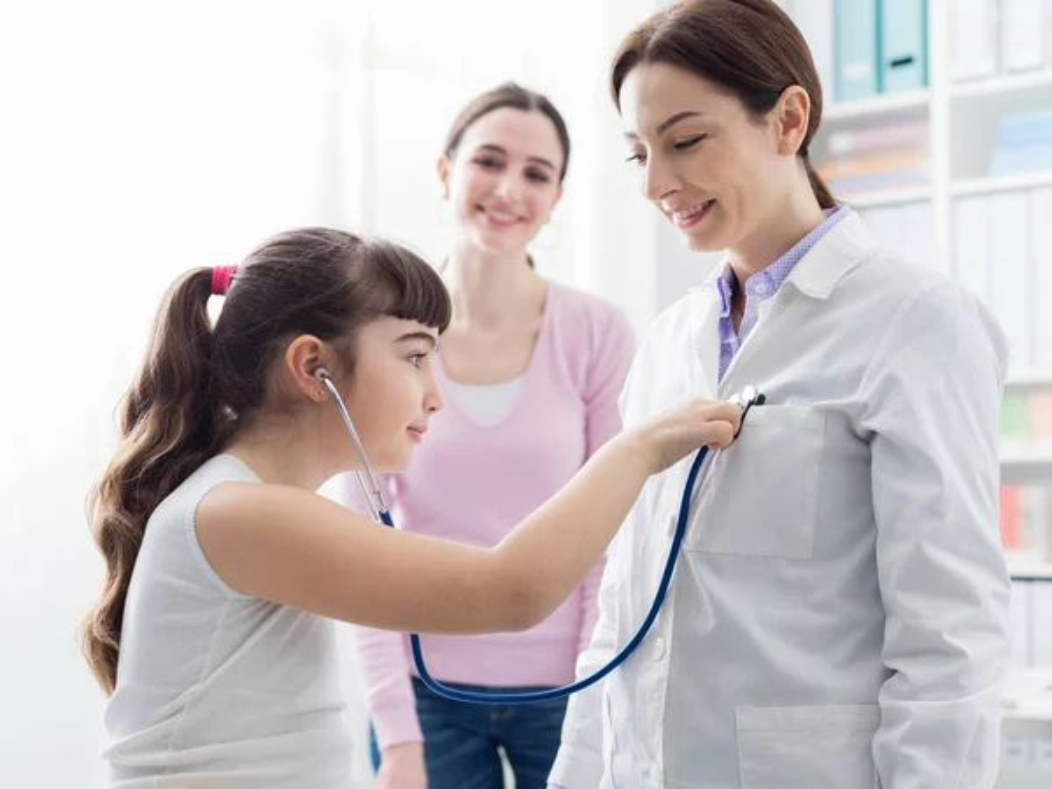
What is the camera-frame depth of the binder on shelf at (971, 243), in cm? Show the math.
Edges: (975, 196), (975, 293)
True size across the view ≈ 23.5 cm
Size in pixels = 293 − 196 = 97 px
Focal length ≈ 1100 px
Distance from the camera = focal length × true size ÷ size in pixels = 1100 × 23.5 ÷ 97 = 266.5 cm
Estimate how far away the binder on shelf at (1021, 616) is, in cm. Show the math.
Edges: (1022, 576), (1020, 667)
True size across the view ≈ 21.5 cm
Size in pixels = √((1022 − 1020)² + (667 − 576)²) = 91 px
Distance from the camera = focal length × true size ÷ size in pixels = 1100 × 21.5 ÷ 91 = 259.9 cm
